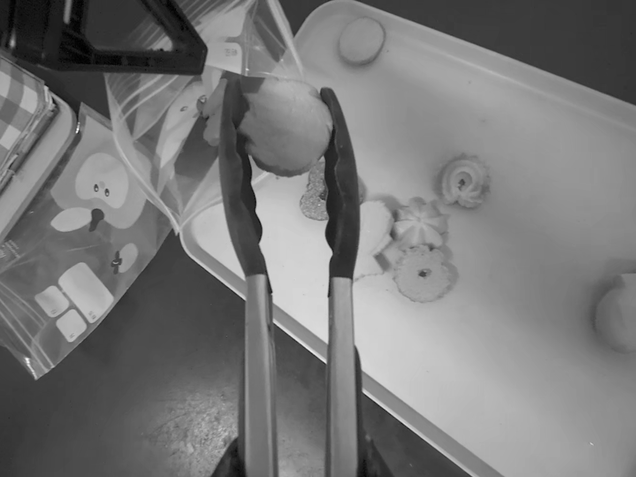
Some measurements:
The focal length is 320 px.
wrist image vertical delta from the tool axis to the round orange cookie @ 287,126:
Up 8.2cm.
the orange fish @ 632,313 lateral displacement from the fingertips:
Right 21.5cm.
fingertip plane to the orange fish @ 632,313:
11.5cm.
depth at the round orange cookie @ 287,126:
11.5cm.
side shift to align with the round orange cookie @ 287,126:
Left 0.5cm.
